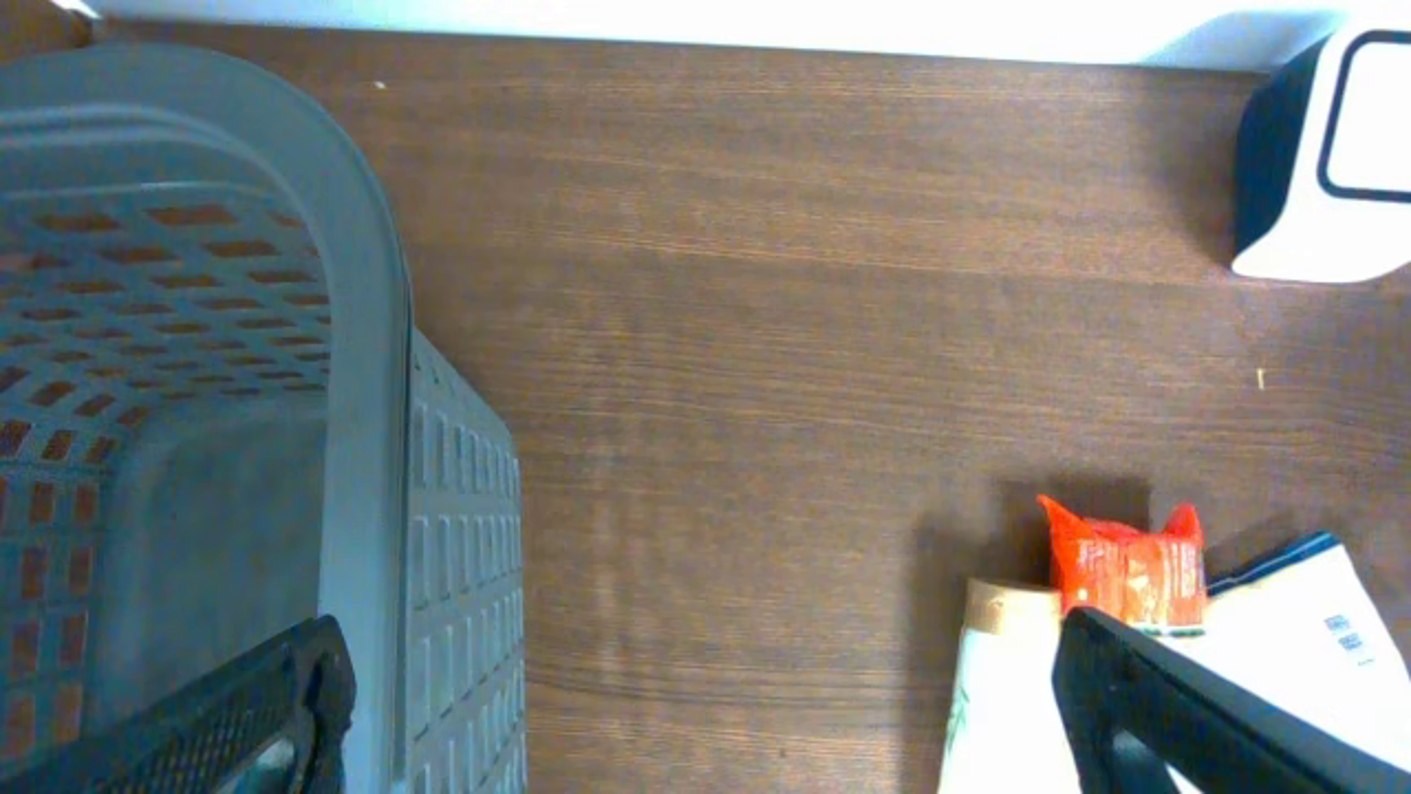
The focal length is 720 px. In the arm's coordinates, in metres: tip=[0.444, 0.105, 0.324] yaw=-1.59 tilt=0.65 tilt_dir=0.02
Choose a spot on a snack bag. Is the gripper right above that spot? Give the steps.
Snack bag: pixel (1129, 572)
Going straight down, the gripper lands at: (719, 565)
Gap right in the image ≈ 0.215 m
Gap up in the image ≈ 0.001 m
Image right, in the arm's axes = (cos(yaw), sin(yaw)) = (cos(-1.59), sin(-1.59)) = (-0.019, -1.000)
Image up, in the arm's axes = (-sin(yaw), cos(yaw)) = (1.000, -0.019)
Move = gap right · image right + gap up · image up = 0.215 · (-0.019, -1.000) + 0.001 · (1.000, -0.019) = (-0.003, -0.215) m
Target = tip + move = (0.444, 0.105) + (-0.003, -0.215) = (0.441, -0.110) m
Length of the move = √((-0.003)² + (-0.215)²) = 0.215 m
Lined up (within 0.02 m)? 0.215 ≥ 0.02, so no
